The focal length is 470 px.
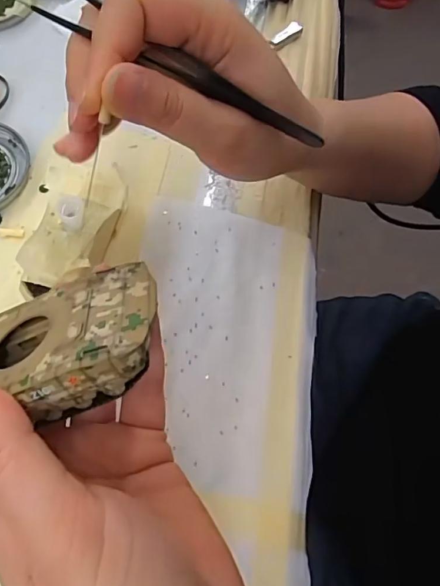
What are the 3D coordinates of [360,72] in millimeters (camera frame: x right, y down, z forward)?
(553, -895, 1788)

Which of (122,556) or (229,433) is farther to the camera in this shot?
(229,433)

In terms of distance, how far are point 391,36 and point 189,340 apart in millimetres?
1939

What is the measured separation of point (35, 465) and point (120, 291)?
6.1 cm

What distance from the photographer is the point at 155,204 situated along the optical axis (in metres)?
0.298

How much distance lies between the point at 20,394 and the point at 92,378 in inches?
0.94

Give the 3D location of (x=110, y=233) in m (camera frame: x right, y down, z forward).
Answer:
(-0.070, -0.040, 0.287)

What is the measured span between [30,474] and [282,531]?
14.1 centimetres

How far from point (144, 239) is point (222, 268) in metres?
0.052

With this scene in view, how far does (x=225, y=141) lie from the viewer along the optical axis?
0.576ft

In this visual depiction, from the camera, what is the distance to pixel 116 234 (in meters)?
0.288

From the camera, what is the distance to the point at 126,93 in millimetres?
148

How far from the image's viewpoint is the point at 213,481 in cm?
24.6

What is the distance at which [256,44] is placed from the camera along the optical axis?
6.80 inches

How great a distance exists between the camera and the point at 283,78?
18.8 cm

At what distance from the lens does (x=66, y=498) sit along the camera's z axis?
14.4 cm

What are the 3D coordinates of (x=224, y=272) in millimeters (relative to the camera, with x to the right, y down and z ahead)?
(1, -16, 287)

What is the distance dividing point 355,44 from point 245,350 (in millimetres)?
1833

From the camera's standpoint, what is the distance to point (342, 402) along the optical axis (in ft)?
1.396
